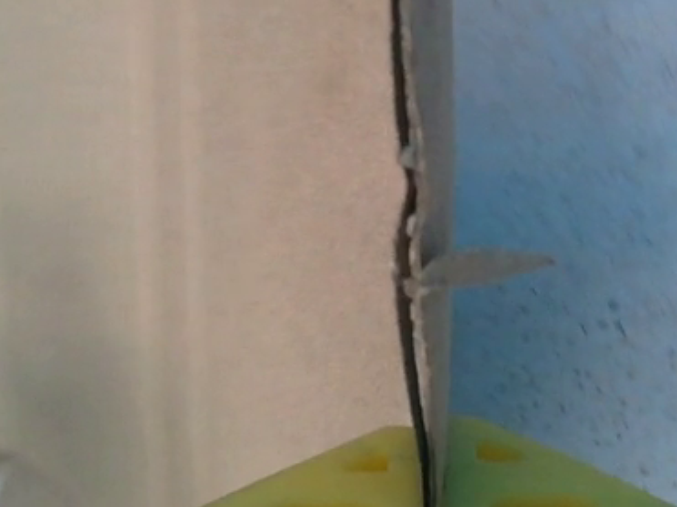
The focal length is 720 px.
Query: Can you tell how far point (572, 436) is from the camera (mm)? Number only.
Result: 271
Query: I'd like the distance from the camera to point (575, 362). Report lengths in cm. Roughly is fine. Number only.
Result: 28
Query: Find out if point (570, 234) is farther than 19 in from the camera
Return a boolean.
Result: False
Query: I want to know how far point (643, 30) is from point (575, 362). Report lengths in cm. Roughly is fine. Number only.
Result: 16
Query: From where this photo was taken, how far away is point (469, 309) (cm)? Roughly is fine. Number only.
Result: 31
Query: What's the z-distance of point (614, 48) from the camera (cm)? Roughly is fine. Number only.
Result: 32
